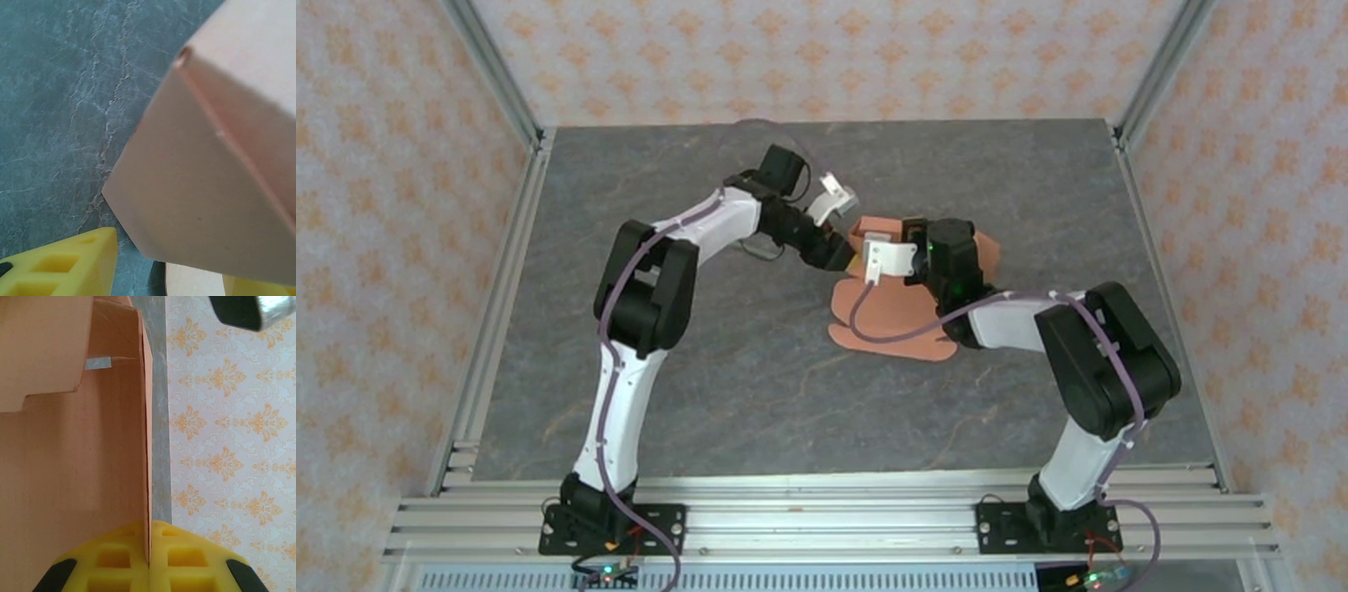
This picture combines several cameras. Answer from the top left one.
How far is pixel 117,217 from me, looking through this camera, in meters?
0.124 meters
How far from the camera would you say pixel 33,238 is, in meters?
0.109 meters
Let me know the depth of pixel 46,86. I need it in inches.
5.1 inches
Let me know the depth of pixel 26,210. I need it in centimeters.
11.1 centimeters
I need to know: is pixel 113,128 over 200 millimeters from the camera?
No
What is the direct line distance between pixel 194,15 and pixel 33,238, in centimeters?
19.4 centimeters
